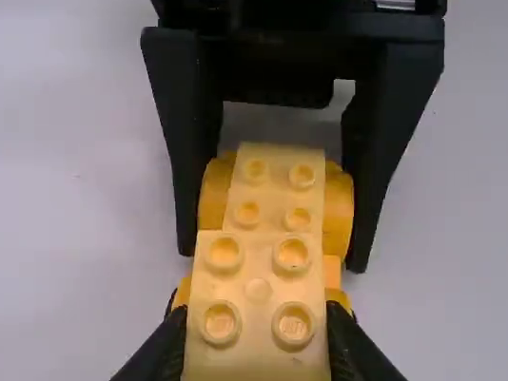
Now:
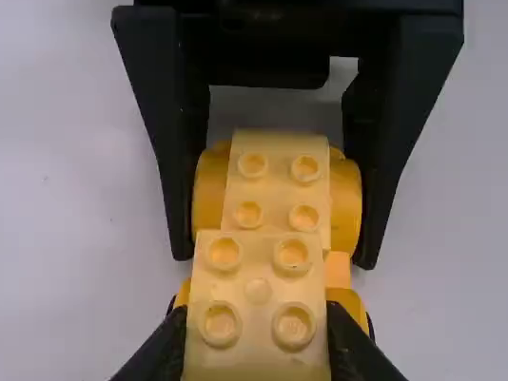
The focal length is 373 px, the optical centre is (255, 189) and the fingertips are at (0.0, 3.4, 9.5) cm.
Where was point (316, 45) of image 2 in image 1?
[316, 67]
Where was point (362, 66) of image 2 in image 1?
[358, 88]
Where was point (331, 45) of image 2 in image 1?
[328, 67]
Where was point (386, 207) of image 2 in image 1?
[375, 215]
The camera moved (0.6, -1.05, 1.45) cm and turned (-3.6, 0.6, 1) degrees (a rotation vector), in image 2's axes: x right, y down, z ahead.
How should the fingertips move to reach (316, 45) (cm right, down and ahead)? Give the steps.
In image 1: (316, 67)
Lens distortion: small
Without the rotation = (316, 67) rotated by (3.6, -0.6, -1) degrees = (311, 40)
Parallax in x = 311 - 316 = -5 px, too small to triangulate
Depth ~ 12.7 cm
Right of the camera = (x - centre x) * depth / focal length = (316 - 255) * 12.7 / 373 = 2.1 cm
Down from the camera = (y - centre y) * depth / focal length = (45 - 189) * 12.7 / 373 = -4.9 cm
Offset = (right, down, depth) - fingertips = (2.1, -4.9, 12.7) - (0.0, 3.4, 9.5) = (2.1, -8.3, 3.2) cm
Between the fingers? no
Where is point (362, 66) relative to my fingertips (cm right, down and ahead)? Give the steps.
In image 1: (358, 88)
Lens distortion: small
Without the rotation = (358, 88) rotated by (3.6, -0.6, -1) degrees = (354, 61)
Parallax in x = 354 - 362 = -8 px, too small to triangulate
Depth ~ 13.3 cm
Right of the camera = (x - centre x) * depth / focal length = (362 - 255) * 13.3 / 373 = 3.8 cm
Down from the camera = (y - centre y) * depth / focal length = (66 - 189) * 13.3 / 373 = -4.4 cm
Offset = (right, down, depth) - fingertips = (3.8, -4.4, 13.3) - (0.0, 3.4, 9.5) = (3.8, -7.8, 3.8) cm
Between the fingers? no
